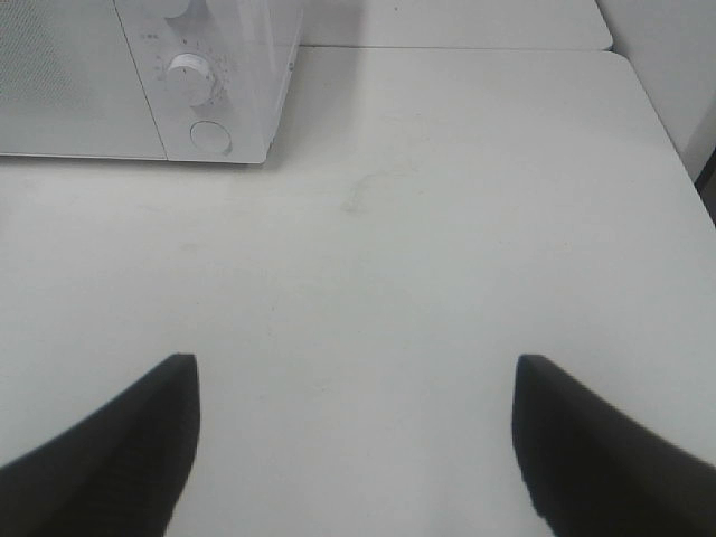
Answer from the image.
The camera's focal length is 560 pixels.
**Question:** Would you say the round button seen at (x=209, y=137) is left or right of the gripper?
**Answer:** Left for the round button seen at (x=209, y=137).

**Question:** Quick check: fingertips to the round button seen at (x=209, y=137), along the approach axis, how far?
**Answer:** 41.2 centimetres from the fingertips.

